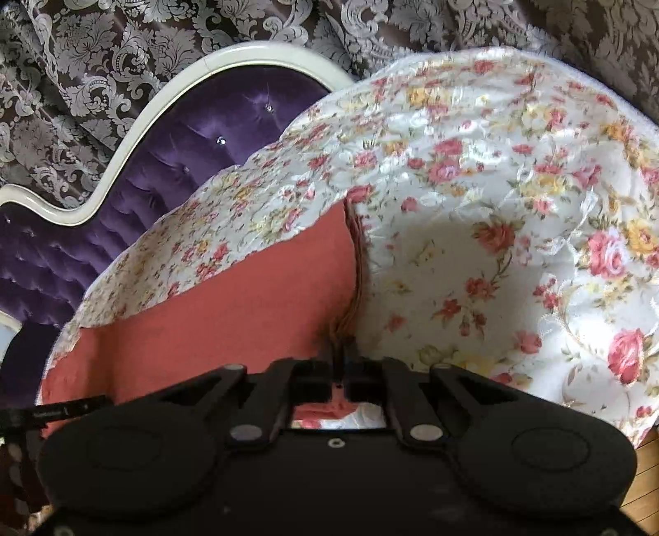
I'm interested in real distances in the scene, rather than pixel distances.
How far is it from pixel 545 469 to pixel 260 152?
1.674 ft

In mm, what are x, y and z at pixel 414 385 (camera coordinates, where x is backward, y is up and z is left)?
(-77, -32, -20)

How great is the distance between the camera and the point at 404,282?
0.179m

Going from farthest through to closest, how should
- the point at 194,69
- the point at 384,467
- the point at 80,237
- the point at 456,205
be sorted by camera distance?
the point at 80,237 > the point at 194,69 > the point at 456,205 > the point at 384,467

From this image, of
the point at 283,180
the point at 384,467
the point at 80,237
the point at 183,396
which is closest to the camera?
the point at 384,467

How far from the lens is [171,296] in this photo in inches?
13.12

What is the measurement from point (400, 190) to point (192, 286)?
24.2cm

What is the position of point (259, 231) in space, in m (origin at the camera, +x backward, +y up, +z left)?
(-0.303, 0.036, 0.080)

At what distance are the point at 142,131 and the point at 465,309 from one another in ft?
2.091

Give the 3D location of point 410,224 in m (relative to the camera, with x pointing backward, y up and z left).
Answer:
(-0.203, 0.029, -0.048)

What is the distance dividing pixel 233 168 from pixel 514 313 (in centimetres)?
48.8

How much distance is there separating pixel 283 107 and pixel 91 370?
0.529 metres

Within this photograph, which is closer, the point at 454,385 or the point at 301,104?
the point at 454,385

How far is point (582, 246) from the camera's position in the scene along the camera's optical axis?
0.125 meters

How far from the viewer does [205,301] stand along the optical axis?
27.2cm

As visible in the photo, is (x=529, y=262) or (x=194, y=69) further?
(x=194, y=69)

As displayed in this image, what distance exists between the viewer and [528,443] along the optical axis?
0.150 feet

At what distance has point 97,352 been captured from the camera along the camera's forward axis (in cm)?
36.5

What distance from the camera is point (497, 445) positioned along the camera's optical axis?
0.155ft

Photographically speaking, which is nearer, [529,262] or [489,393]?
[489,393]

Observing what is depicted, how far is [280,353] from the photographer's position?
17.5 cm

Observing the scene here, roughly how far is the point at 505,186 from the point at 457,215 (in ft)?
0.132

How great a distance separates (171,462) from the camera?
0.137 feet
